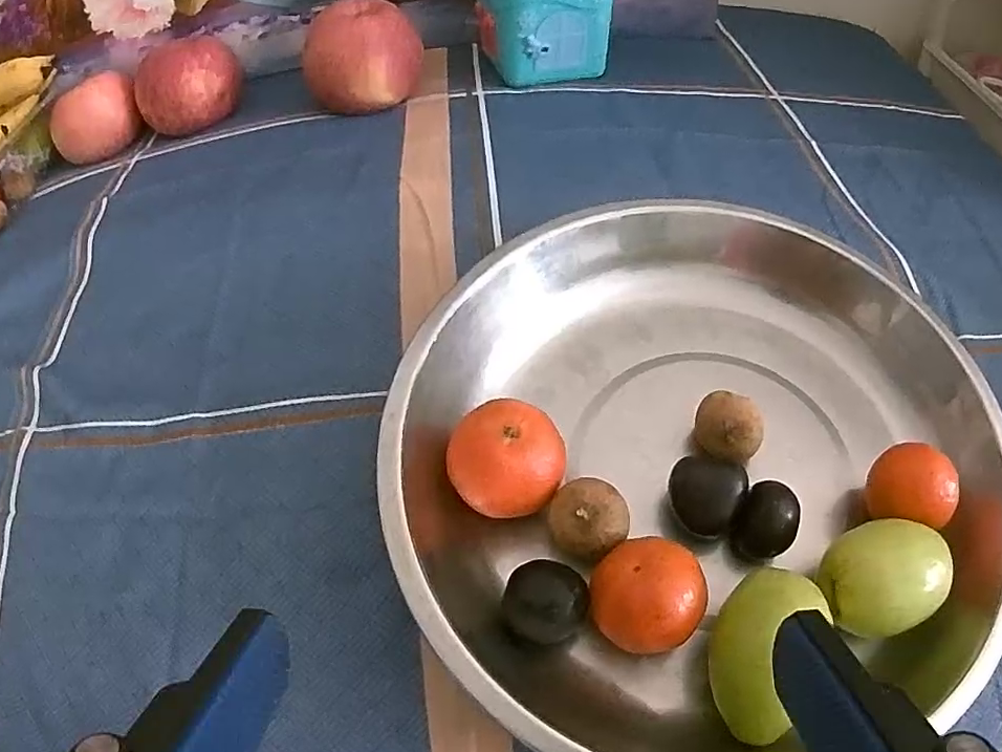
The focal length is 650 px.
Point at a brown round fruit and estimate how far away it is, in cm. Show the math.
Pixel: (590, 512)
Opposite edges: (554, 544), (620, 493)
Size in the image = √((620 − 554)² + (544 − 493)²) = 83 px
Physical size ≈ 2.8 cm
Distance = focal length × physical size / size in the image = 650 × 2.8 / 83 = 21.9 cm
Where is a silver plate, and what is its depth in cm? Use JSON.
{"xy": [608, 318], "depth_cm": 27.7}
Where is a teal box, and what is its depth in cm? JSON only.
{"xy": [543, 19], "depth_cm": 34.3}
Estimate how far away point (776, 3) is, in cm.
48.0
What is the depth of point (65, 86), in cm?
35.6
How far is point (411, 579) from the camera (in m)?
0.187
